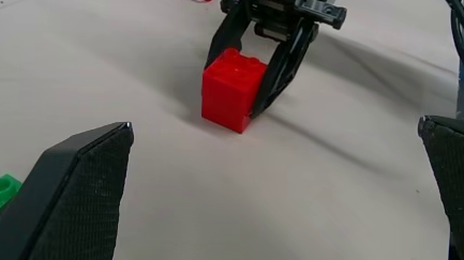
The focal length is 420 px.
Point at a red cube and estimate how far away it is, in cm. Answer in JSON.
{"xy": [232, 80], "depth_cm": 25.5}
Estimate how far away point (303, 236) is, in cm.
20.9
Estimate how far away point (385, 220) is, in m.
0.223
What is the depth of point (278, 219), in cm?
21.6
